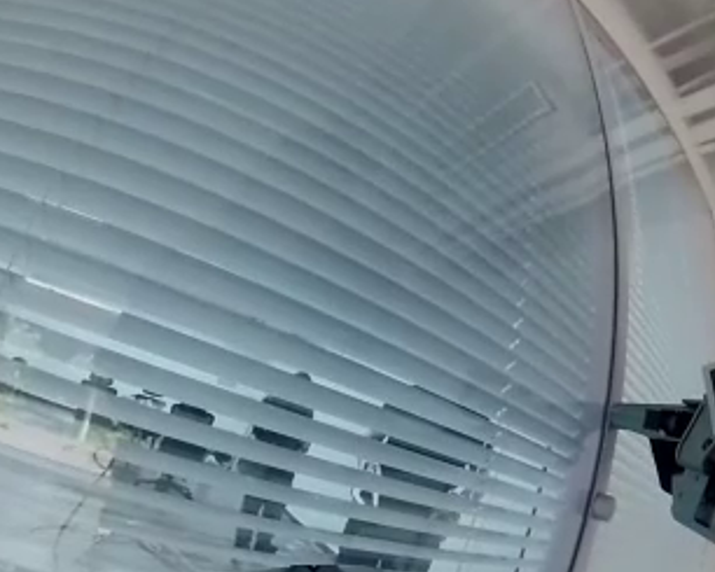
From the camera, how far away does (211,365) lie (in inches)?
6.38

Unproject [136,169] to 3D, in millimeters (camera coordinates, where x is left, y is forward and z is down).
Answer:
(114, 173, -69)

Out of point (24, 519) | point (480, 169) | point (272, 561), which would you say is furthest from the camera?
point (480, 169)

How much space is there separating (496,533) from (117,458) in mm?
274

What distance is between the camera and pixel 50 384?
122 mm

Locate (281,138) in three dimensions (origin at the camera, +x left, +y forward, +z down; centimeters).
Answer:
(4.5, 22.3, -9.4)

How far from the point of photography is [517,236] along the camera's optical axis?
0.32 meters

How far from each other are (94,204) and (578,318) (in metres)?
0.41

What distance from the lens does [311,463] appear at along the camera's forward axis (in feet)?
0.57

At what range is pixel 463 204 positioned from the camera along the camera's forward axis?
11.49 inches

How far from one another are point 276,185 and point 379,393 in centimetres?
13.8

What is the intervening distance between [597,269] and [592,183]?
0.444 feet

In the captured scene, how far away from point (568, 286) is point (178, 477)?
1.251ft

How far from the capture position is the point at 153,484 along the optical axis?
13.0 cm

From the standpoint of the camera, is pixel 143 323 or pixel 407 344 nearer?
pixel 143 323

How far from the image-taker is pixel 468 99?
1.138ft

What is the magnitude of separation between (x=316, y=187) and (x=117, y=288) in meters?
0.13

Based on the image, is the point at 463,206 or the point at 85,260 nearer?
the point at 85,260

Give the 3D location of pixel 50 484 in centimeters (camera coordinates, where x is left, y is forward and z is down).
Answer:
(14.1, 10.6, 8.2)

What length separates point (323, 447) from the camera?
0.589 ft

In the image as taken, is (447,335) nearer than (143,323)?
No

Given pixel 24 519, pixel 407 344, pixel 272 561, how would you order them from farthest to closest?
pixel 407 344
pixel 272 561
pixel 24 519

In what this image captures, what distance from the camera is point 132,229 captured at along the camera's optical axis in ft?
0.53
